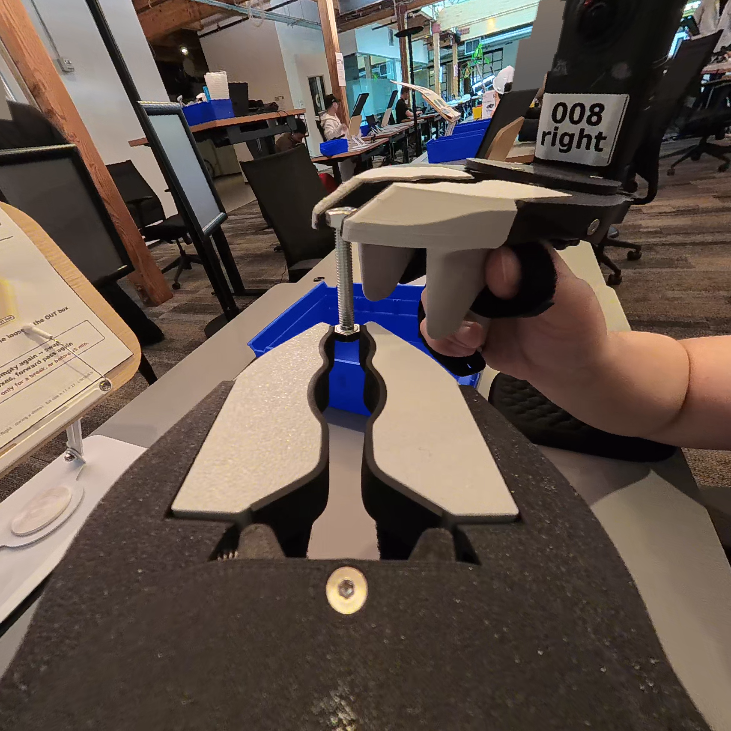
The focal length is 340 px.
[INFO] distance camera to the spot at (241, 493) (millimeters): 67
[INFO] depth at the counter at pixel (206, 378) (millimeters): 606
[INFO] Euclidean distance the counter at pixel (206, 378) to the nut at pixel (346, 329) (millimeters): 554
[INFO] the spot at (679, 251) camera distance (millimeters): 2220
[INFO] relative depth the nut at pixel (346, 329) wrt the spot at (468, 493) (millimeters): 59
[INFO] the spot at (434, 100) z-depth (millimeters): 1969
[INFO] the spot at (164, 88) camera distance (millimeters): 4577
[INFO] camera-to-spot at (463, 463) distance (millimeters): 76
